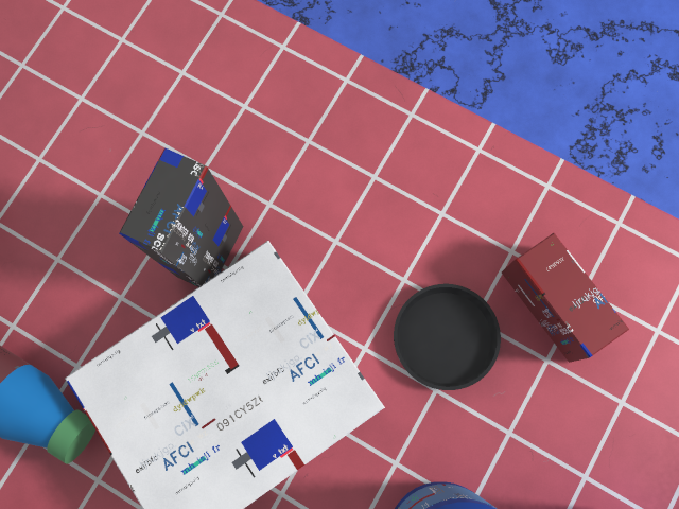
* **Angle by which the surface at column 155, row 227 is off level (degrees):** 0
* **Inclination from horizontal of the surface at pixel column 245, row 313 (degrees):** 0
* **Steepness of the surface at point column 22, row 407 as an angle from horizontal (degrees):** 21
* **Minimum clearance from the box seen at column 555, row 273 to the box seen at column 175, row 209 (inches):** 7
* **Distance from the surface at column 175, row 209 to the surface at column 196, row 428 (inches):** 5
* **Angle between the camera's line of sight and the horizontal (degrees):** 78
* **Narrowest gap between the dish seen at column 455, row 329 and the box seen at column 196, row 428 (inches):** 1
